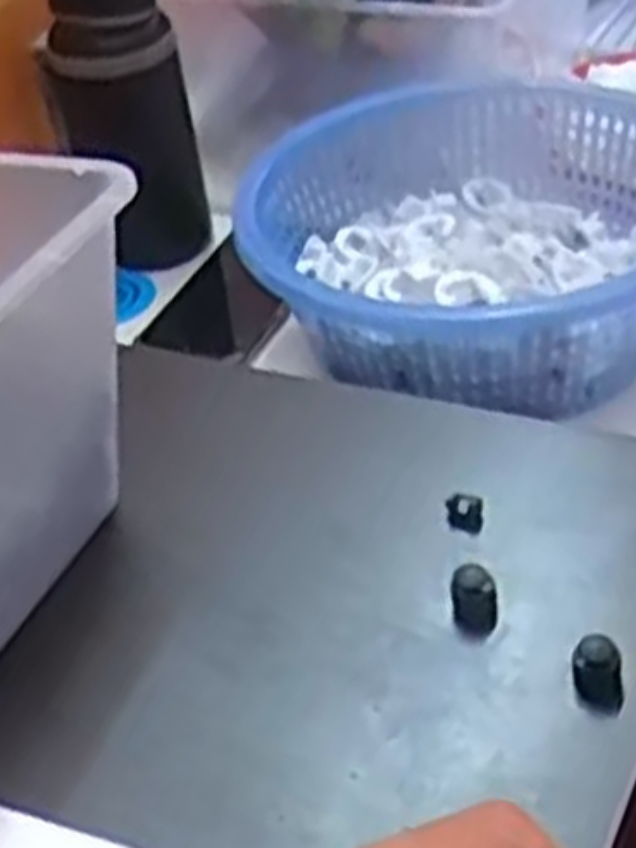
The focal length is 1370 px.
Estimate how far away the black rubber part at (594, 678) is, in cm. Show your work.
Edge pixels: (596, 633), (599, 712)
Actual size: about 2.8 cm
Size in the image = sqrt((599 - 596)^2 + (712 - 633)^2) = 79 px
Distance = focal length * actual size / size in the image = 1370 * 2.8 / 79 = 48.6 cm
